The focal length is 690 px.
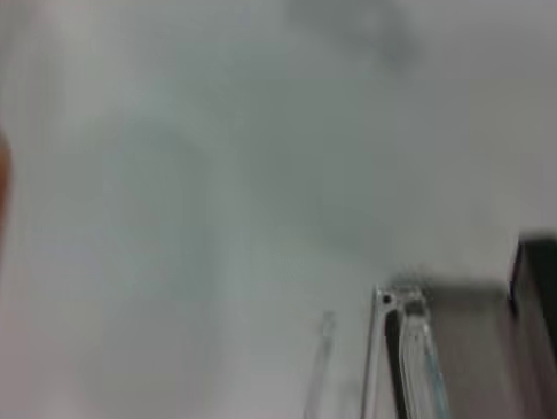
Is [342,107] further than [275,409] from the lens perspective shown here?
Yes

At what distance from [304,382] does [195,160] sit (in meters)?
0.140

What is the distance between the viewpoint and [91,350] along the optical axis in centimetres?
34.6

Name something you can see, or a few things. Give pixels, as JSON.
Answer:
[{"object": "clear glasses", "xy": [406, 392]}]

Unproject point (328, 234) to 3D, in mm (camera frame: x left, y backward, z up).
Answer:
(-28, -389, -14)

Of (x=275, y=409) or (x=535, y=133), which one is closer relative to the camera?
(x=275, y=409)

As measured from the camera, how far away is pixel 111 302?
0.358 metres

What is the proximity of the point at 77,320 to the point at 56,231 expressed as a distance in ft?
0.169

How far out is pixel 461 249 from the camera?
15.60 inches

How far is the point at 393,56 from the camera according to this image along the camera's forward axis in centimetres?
46.3

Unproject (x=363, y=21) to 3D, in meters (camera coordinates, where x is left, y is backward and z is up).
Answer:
(-0.058, -0.473, 0.127)

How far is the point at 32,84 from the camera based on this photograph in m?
0.406

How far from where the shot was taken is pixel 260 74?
438 millimetres

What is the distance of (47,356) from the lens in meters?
0.341

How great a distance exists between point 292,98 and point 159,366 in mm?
185

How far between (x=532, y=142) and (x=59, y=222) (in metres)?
0.290

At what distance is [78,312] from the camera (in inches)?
13.90
